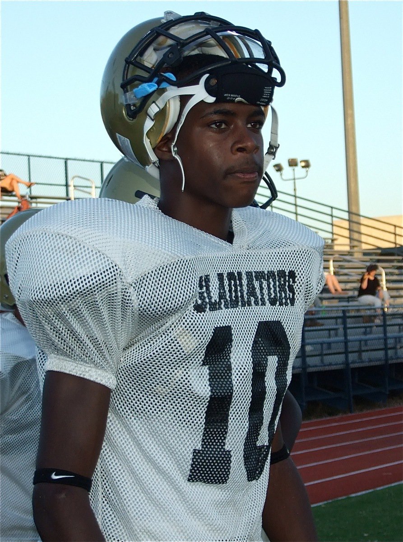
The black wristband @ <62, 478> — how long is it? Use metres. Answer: 0.08 m.
